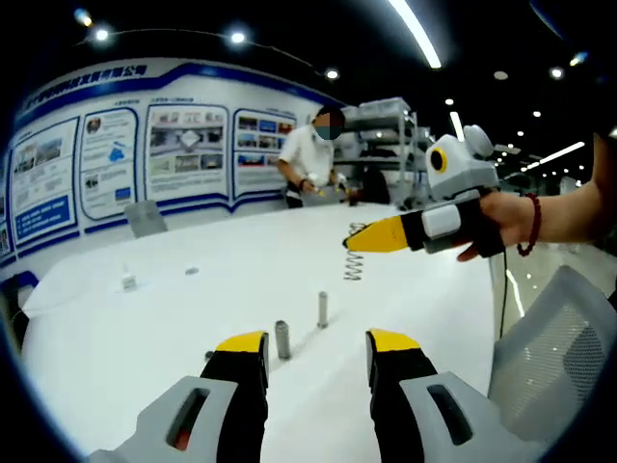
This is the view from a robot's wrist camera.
<question>Which of the two, the person at <308, 164> or the bare pin at <322, 308>, is further from the camera?
A: the bare pin
B: the person</question>
<answer>B</answer>
<question>What's the range from the camera to the spot at pixel <234, 352>?
A: 17.1 centimeters
B: 7.9 centimeters</question>
<answer>B</answer>
<question>Does the spot at pixel <168, 343> lie beyond 11 centimeters of the camera?
A: No
B: Yes</question>
<answer>B</answer>
<question>Which one is closer to the lens, the spot at pixel <233, 135> or the spot at pixel <378, 290>, in this image?
A: the spot at pixel <378, 290>
B: the spot at pixel <233, 135></question>
<answer>A</answer>
<question>Find the depth of the spot at pixel <419, 309>.
A: 30.8 centimeters
B: 8.0 centimeters
C: 19.6 centimeters
D: 12.5 centimeters</question>
<answer>A</answer>
<question>For this image, determine the depth of the spot at pixel <387, 221>.
A: 9.3 centimeters
B: 15.2 centimeters</question>
<answer>B</answer>
